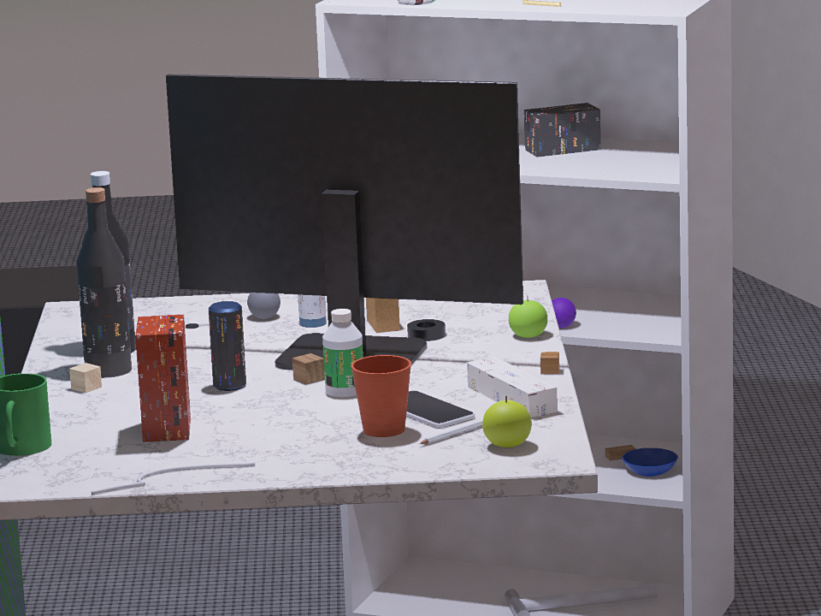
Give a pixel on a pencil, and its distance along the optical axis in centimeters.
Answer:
(451, 433), 408.0 centimeters

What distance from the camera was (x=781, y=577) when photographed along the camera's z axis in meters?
5.55

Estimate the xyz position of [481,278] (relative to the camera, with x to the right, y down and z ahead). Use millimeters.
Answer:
(113, -47, 4369)

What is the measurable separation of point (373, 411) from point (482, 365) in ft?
0.86

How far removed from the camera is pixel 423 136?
432.6cm

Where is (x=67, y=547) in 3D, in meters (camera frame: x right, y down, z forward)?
(-0.730, 0.509, 5.865)

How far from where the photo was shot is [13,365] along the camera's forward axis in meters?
6.73

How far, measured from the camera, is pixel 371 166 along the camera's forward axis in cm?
436.5

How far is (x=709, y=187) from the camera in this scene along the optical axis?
506.4 cm

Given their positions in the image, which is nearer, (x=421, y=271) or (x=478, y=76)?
(x=421, y=271)

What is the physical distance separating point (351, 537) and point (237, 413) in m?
1.22

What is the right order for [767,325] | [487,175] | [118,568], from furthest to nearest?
[767,325], [118,568], [487,175]

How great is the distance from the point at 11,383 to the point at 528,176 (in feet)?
4.14

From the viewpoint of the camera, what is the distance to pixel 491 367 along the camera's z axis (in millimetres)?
4263

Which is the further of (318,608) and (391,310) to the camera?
(318,608)

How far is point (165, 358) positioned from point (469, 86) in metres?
0.65

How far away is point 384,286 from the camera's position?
4419 mm

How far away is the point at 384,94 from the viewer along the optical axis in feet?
14.19
